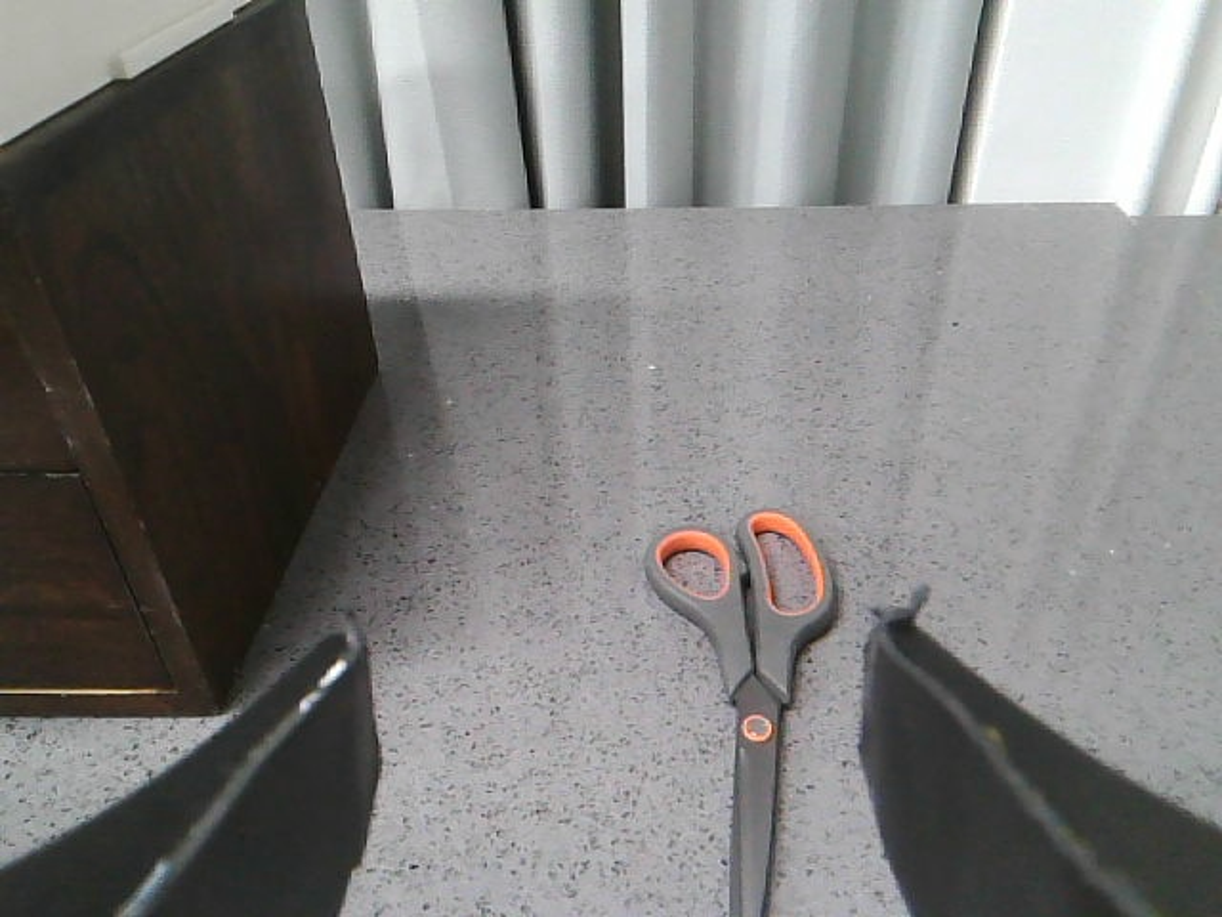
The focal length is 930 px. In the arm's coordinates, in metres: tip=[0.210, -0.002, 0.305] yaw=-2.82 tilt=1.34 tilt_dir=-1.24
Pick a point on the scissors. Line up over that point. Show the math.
Scissors: at (747, 648)
Where the gripper would land: below the picture
Offset right in the picture ~ 0.041 m
Offset up in the picture ~ 0.170 m
Picture right, in the arm's axes = (cos(yaw), sin(yaw)) = (cos(-2.82), sin(-2.82)) = (-0.949, -0.316)
Picture up, in the arm's axes = (-sin(yaw), cos(yaw)) = (0.316, -0.949)
Move = offset right * picture right + offset up * picture up = 0.041 * (-0.949, -0.316) + 0.170 * (0.316, -0.949) = (0.015, -0.174) m
New position = tip + move = (0.210, -0.002) + (0.015, -0.174) = (0.225, -0.176) m
Length of the move = sqrt(0.015**2 + (-0.174)**2) = 0.175 m
Lined up before moving (within 0.02 m)? 0.175 >= 0.02, so no
